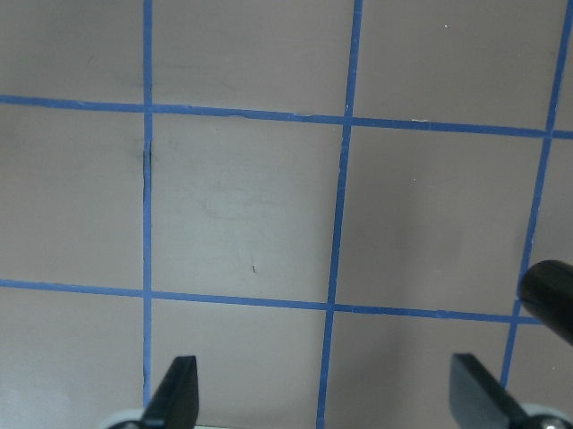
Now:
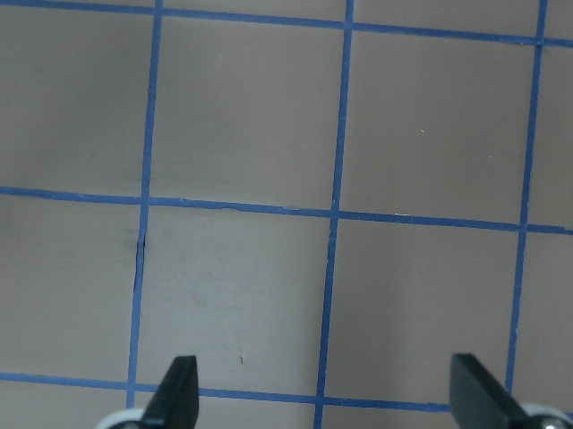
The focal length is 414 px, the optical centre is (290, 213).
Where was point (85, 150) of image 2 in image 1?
[82, 54]
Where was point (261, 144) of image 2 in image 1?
[269, 43]
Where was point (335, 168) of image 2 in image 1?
[349, 70]
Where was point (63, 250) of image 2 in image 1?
[69, 161]
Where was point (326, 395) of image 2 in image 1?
[337, 302]
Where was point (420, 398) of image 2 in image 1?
[429, 305]
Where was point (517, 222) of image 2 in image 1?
[543, 128]
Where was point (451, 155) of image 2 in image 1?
[477, 53]
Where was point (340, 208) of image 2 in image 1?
[354, 114]
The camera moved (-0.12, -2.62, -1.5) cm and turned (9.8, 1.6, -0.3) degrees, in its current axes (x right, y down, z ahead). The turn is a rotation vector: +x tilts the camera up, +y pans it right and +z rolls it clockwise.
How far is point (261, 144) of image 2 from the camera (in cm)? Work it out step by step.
In image 1: (269, 43)
Lens distortion: small
Without the rotation = (269, 43) rotated by (-9.8, -1.6, 0.3) degrees = (259, 121)
Shift in y = 121 - 144 = -23 px
Pixels from centre = 121 - 213 = -92 px
Depth = (focal length * move down - pixels from centre * move ahead) / shift = (414 * (-2.62) - (-92) * (-1.5)) / (-23) = (-1084.68 - 138) / (-23) = -1222.68 / (-23) = 53.2 cm
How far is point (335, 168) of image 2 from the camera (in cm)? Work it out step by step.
In image 1: (349, 70)
Lens distortion: small
Without the rotation = (349, 70) rotated by (-9.8, -1.6, 0.3) degrees = (336, 146)
Shift in y = 146 - 168 = -22 px
Pixels from centre = 146 - 213 = -67 px
Depth = (focal length * move down - pixels from centre * move ahead) / shift = (414 * (-2.62) - (-67) * (-1.5)) / (-22) = (-1084.68 - 100.5) / (-22) = -1185.18 / (-22) = 53.9 cm
